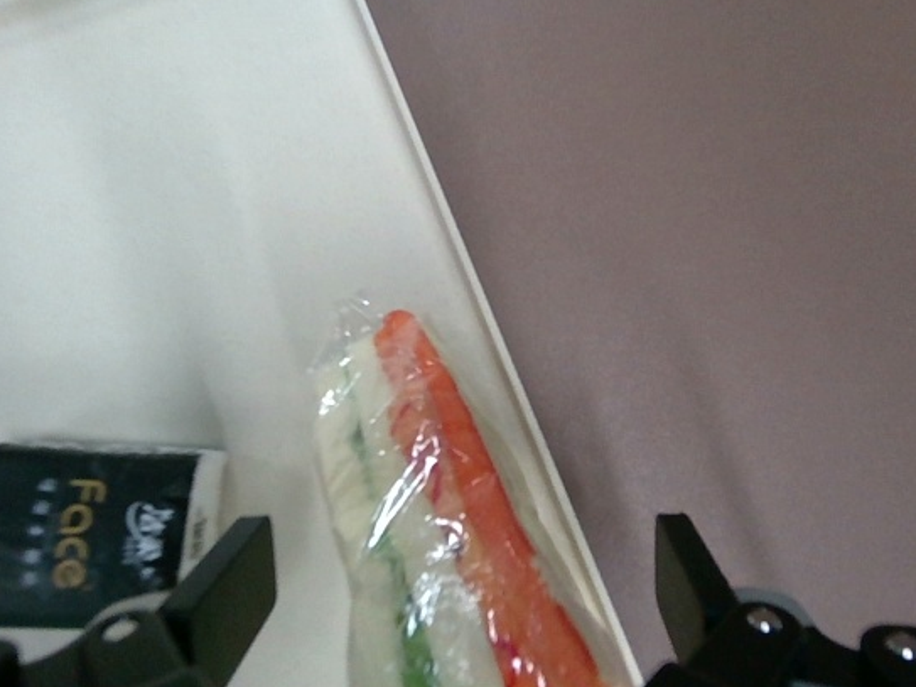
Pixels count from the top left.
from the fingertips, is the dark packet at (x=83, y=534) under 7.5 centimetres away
no
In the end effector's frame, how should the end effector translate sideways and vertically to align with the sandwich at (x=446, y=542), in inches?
left by 0.4 inches, down by 1.1 inches
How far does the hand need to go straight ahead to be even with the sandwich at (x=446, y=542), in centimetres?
4.2 centimetres
